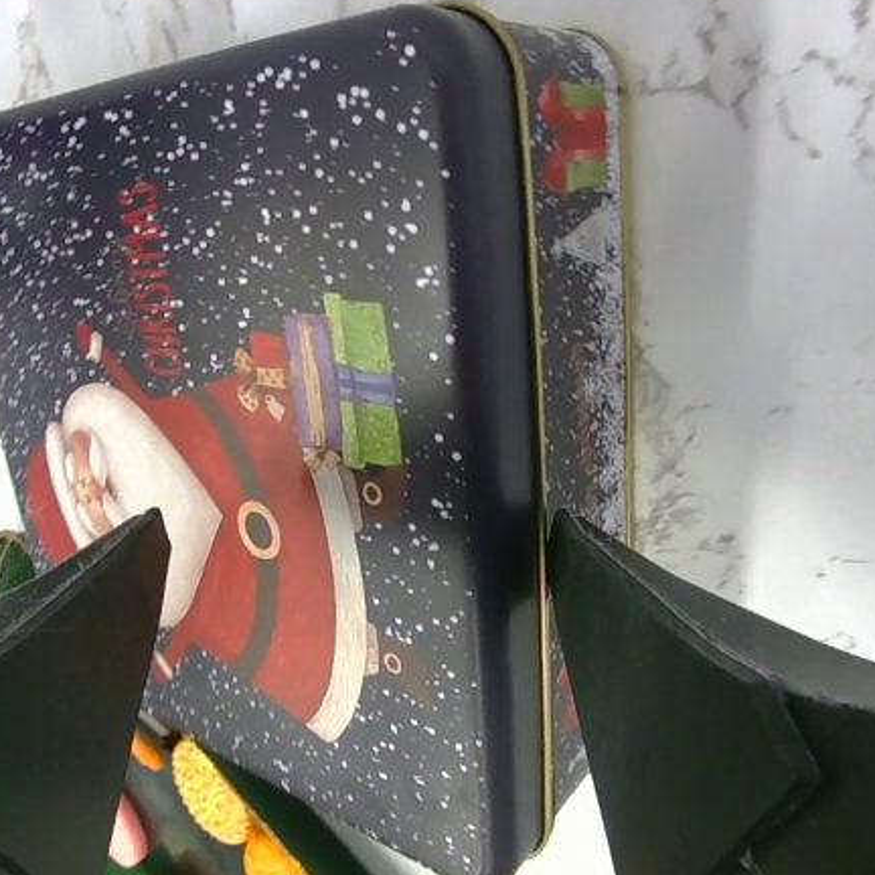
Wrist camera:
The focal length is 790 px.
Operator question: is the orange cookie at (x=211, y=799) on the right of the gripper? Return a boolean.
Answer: False
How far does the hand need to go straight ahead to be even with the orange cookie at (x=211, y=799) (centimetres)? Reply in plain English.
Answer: That'd be 1.0 cm.
